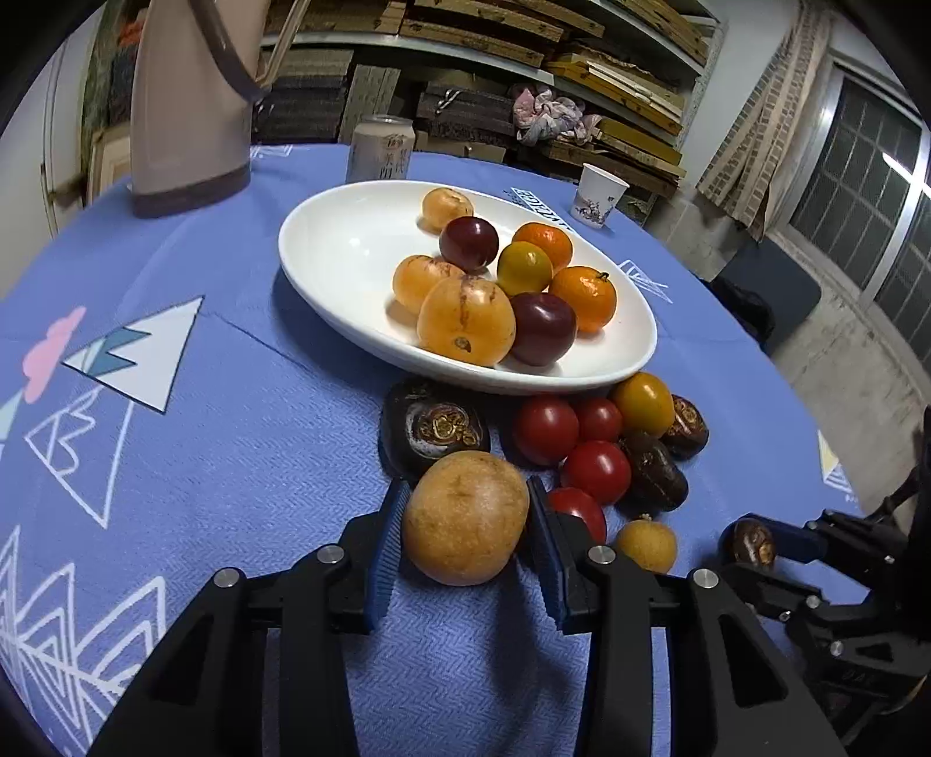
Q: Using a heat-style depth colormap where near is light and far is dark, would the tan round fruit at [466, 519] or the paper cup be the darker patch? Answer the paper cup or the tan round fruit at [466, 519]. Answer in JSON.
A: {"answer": "the paper cup"}
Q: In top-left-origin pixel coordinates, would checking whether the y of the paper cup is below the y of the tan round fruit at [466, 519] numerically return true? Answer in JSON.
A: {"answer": "yes"}
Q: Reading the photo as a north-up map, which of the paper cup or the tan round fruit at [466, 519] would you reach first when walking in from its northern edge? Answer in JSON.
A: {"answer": "the paper cup"}
